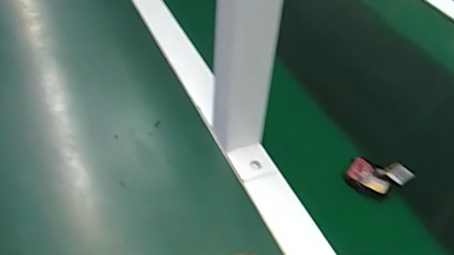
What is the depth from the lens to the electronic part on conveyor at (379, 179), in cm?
45.7
